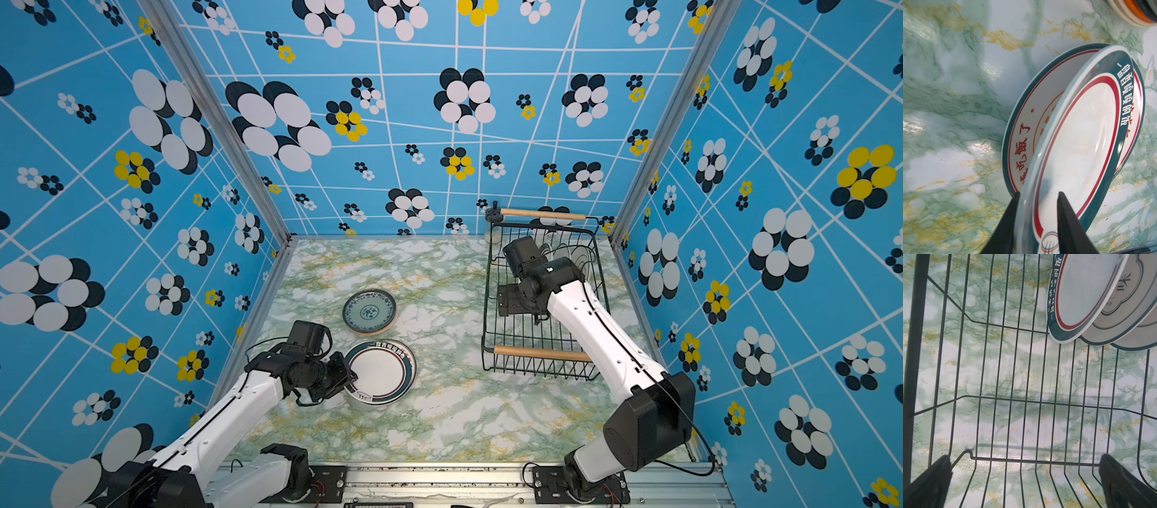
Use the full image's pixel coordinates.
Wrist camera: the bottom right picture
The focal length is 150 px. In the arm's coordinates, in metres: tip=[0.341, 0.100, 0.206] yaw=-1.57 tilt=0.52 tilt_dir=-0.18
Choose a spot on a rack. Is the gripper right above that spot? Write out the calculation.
Rack: pixel (911, 337)
Spot straight below the gripper: (1011, 410)
Offset right in the picture: about -0.092 m
Offset up in the picture: about 0.083 m
Picture right, in the arm's axes = (cos(yaw), sin(yaw)) = (cos(-1.57), sin(-1.57)) = (0.001, -1.000)
Picture up, in the arm's axes = (-sin(yaw), cos(yaw)) = (1.000, 0.001)
Move = offset right * picture right + offset up * picture up = -0.092 * (0.001, -1.000) + 0.083 * (1.000, 0.001) = (0.083, 0.092) m
New position = tip + move = (0.341, 0.100) + (0.083, 0.092) = (0.424, 0.192) m
Distance to move = sqrt(0.083^2 + 0.092^2) = 0.124 m
Lined up (within 0.02 m)? 0.124 >= 0.02, so no
